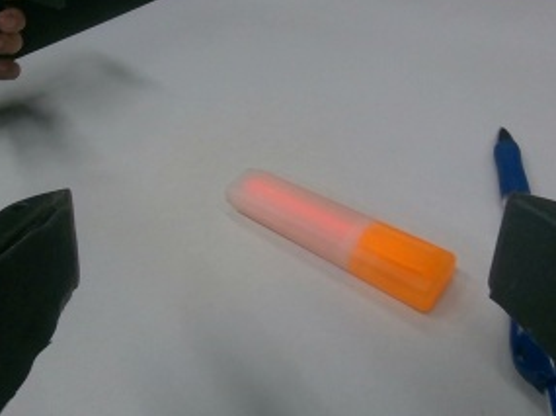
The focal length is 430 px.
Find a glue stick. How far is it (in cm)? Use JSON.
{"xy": [404, 264], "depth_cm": 16.6}
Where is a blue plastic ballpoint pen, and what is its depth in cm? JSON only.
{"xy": [533, 364], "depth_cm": 14.0}
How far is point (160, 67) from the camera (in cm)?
40.8
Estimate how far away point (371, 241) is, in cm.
17.9
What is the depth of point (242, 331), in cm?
17.9
